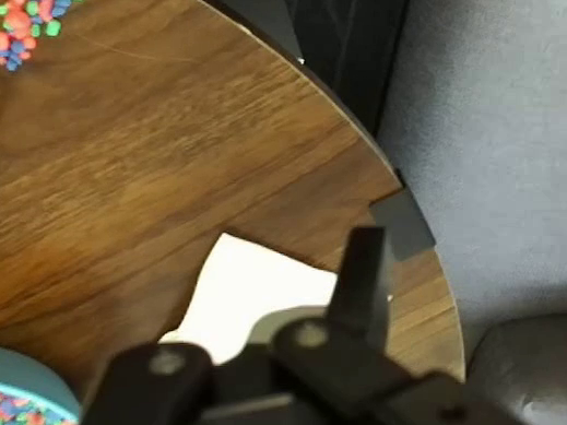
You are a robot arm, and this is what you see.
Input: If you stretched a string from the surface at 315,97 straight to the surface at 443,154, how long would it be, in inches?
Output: The distance is about 31.6 inches.
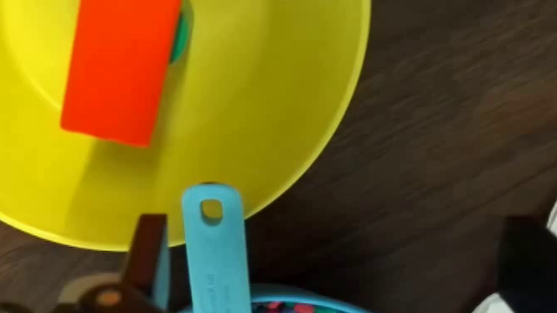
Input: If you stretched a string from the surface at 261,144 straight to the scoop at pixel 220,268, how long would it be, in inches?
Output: The distance is about 2.2 inches.
